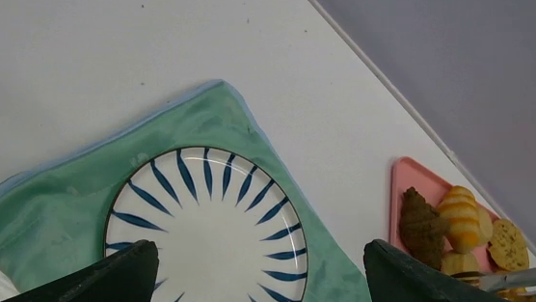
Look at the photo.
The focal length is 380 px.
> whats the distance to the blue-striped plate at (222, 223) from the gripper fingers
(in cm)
21.9 centimetres
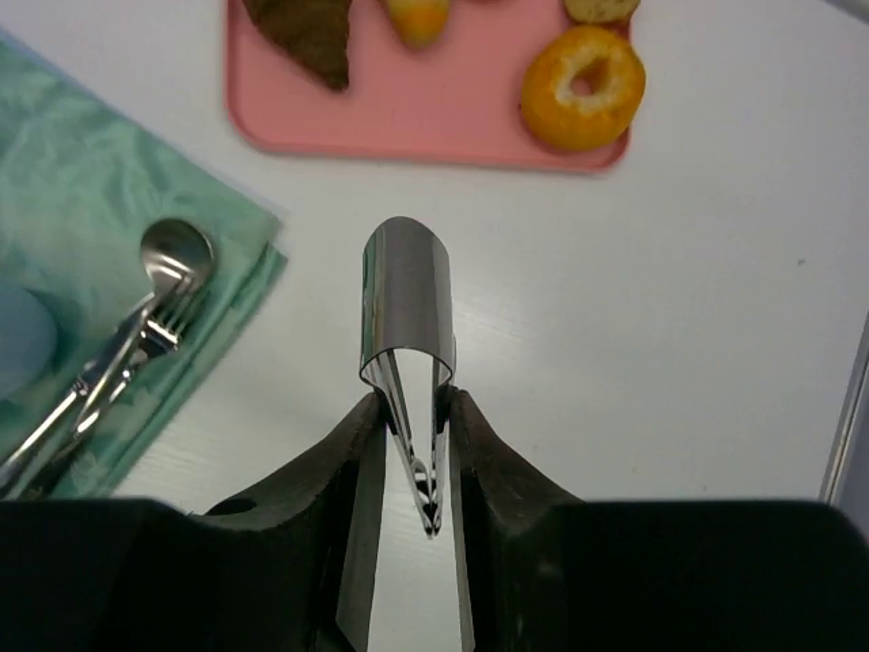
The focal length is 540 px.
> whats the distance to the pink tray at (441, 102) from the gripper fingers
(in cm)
31.1 centimetres
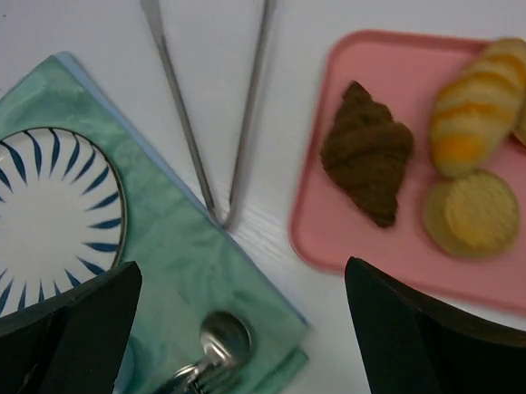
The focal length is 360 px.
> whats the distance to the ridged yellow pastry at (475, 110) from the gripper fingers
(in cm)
20.6 centimetres
